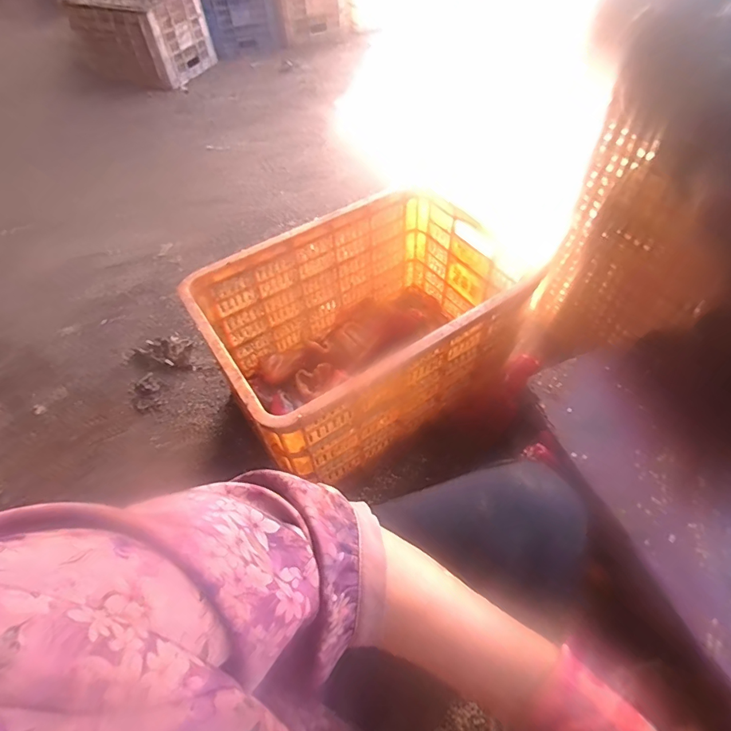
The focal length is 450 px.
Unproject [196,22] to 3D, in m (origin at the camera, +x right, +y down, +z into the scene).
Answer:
(-0.687, -1.399, 1.836)

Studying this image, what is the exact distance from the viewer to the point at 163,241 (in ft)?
4.097

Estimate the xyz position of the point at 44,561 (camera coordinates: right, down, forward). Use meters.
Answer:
(-0.117, 0.072, 0.165)

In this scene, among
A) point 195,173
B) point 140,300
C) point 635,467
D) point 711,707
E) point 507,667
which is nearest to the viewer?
point 507,667

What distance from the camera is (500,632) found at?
301 mm

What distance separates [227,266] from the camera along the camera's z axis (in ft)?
2.525

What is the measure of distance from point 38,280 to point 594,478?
53.13 inches

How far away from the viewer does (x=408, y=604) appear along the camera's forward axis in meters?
0.314

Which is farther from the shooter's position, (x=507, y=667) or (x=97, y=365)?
(x=97, y=365)

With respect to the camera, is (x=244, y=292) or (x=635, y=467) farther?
(x=244, y=292)

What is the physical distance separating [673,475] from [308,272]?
26.22 inches

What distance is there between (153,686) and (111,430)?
89.2cm

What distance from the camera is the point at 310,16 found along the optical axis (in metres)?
2.078

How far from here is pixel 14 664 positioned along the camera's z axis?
0.122 metres

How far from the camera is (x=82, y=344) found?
1.050m

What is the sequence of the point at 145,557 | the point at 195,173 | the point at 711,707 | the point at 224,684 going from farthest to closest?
the point at 195,173 > the point at 711,707 > the point at 145,557 > the point at 224,684

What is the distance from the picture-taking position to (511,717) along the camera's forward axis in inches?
11.22

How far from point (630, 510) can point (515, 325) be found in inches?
17.07

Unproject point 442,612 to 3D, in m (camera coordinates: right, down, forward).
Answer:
(0.053, 0.170, 0.309)

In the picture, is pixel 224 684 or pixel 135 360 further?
pixel 135 360

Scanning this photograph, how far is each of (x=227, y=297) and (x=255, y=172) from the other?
82.7 cm

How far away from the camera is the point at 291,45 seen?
2.121 meters

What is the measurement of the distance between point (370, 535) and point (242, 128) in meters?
1.716
